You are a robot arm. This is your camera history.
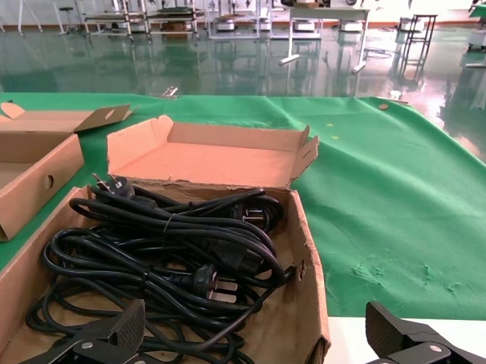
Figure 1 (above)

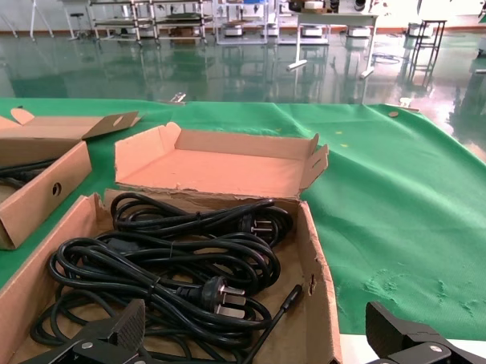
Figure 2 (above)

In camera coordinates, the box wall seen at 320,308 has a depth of 0.2 meters.
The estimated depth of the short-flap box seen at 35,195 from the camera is 0.4 meters.
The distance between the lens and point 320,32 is 4.0 meters.
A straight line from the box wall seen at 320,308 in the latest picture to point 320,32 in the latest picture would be 4.4 meters long.
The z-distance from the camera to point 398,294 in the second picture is 0.3 meters.
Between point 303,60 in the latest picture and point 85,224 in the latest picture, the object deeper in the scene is point 303,60 in the latest picture.
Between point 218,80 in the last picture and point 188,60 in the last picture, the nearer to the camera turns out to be point 218,80 in the last picture.
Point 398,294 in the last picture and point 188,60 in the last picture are 3.9 meters apart.
